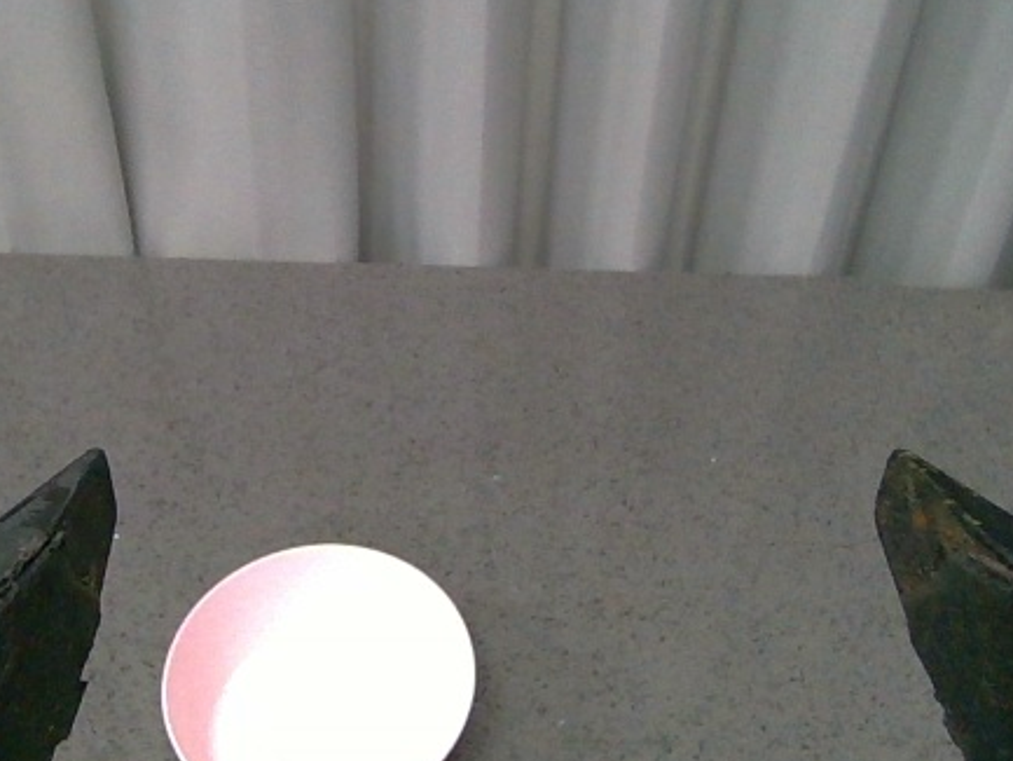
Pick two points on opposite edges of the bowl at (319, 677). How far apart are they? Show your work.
Actual span ≈ 12.6 cm
Edges: (162, 679), (476, 679)
Span in pixels = 476 - 162 = 314 px
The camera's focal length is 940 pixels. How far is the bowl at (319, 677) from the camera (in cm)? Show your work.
Depth = focal length * actual span / span in pixels = 940 * 12.6 / 314 = 37.7 cm
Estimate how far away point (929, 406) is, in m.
0.572
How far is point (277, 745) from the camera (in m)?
0.384
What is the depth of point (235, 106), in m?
0.654
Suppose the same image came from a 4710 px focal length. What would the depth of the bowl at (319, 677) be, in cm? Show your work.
Depth = focal length * actual span / span in pixels = 4710 * 12.6 / 314 = 189.0 cm
